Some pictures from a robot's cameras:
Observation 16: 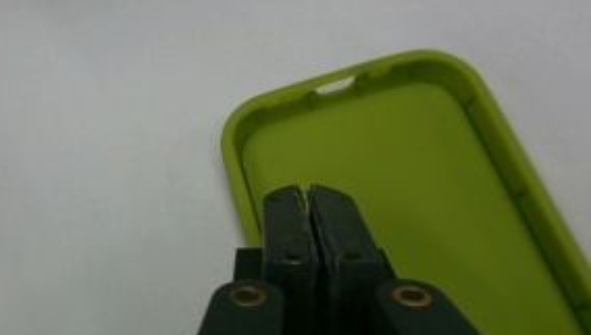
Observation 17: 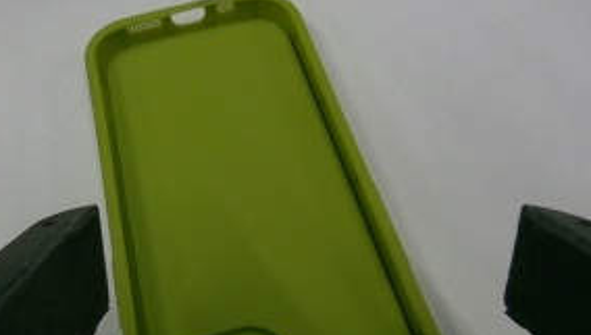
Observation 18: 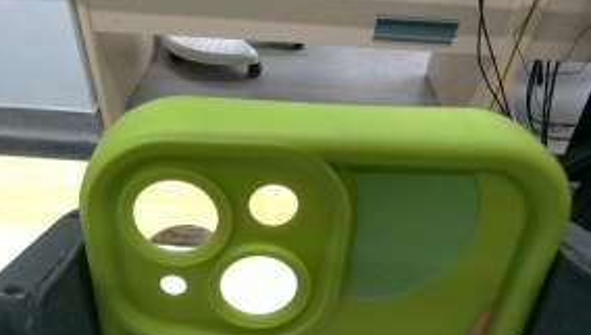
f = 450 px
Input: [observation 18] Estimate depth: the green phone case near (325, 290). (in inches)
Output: about 2.6 inches
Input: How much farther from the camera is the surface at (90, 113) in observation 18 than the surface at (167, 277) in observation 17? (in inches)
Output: 49.9 inches
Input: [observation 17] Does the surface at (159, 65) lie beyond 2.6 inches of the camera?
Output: yes
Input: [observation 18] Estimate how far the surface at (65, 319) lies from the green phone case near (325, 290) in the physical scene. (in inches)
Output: about 1.5 inches
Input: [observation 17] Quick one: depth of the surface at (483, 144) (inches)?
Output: about 6.1 inches
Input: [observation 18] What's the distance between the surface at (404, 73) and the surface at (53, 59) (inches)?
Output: about 52.3 inches
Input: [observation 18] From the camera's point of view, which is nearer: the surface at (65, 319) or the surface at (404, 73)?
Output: the surface at (65, 319)
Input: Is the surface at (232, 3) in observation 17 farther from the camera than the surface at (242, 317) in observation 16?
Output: yes
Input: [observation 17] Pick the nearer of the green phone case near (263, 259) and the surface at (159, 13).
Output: the green phone case near (263, 259)
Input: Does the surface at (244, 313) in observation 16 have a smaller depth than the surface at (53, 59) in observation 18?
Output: yes
